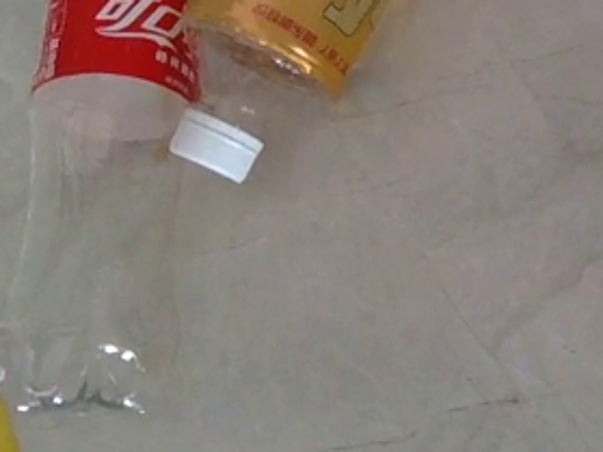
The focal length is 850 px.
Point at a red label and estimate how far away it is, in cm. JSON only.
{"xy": [113, 22], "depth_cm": 32.4}
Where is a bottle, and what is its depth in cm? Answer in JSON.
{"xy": [89, 329], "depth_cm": 28.8}
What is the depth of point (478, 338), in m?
0.276
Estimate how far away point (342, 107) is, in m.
0.334
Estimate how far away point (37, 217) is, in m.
0.310
